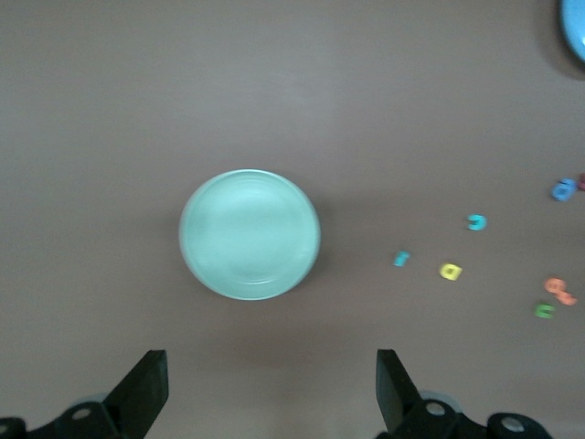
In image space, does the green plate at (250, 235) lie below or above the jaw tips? above
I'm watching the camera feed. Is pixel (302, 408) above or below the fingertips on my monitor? below
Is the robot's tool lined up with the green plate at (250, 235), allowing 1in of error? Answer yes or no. no
